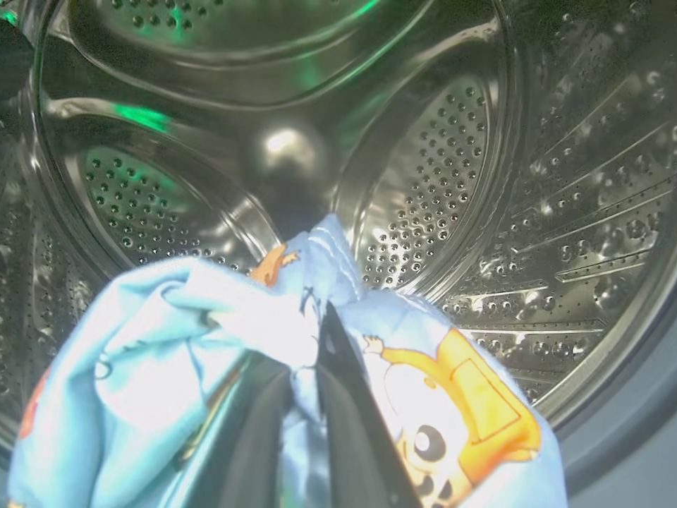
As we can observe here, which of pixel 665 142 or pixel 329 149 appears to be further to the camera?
pixel 329 149

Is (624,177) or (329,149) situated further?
(329,149)

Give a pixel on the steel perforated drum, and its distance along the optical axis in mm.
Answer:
(568, 211), 324 mm

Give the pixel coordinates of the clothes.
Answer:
(159, 367)

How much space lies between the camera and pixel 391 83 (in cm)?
36.2

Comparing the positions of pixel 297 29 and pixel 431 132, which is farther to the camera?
pixel 431 132

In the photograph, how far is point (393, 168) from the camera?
1.351 ft

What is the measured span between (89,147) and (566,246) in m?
0.465

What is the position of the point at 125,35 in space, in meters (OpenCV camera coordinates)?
(-0.191, -0.197, 0.298)

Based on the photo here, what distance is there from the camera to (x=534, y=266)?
350mm

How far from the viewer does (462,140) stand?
1.333 ft

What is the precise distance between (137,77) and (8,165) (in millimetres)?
134

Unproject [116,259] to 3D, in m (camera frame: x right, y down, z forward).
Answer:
(-0.251, 0.006, 0.370)

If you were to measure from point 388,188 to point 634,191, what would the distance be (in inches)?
8.81

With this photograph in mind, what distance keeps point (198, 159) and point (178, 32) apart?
0.114 meters

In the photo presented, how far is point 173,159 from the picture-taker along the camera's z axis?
0.351m

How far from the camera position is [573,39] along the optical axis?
11.78 inches

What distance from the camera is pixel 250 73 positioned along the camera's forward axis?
12.93 inches

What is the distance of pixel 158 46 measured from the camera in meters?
0.309
